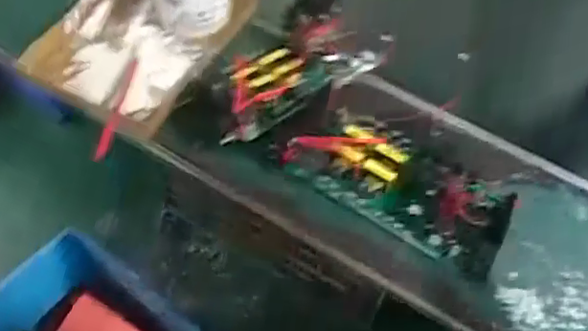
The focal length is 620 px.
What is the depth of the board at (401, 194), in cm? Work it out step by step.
Edge pixels: (294, 145), (497, 254)
True size ≈ 30.1 cm
Size in the image = √((497 - 294)² + (254 - 145)²) = 230 px
Depth = focal length × true size / size in the image = 620 × 30.1 / 230 = 81.1 cm
